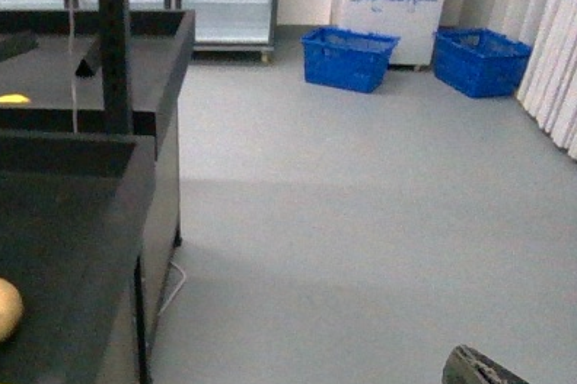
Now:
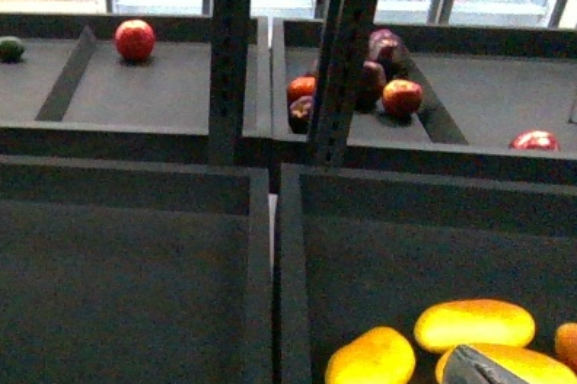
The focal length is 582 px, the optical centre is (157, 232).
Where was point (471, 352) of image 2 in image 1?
on the gripper
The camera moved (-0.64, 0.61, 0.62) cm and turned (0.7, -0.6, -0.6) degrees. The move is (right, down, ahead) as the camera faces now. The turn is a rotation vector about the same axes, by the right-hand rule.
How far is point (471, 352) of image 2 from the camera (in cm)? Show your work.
Match in image 1: it moves with the camera, so can't triangulate
Depth by eye ~ 9.6 cm
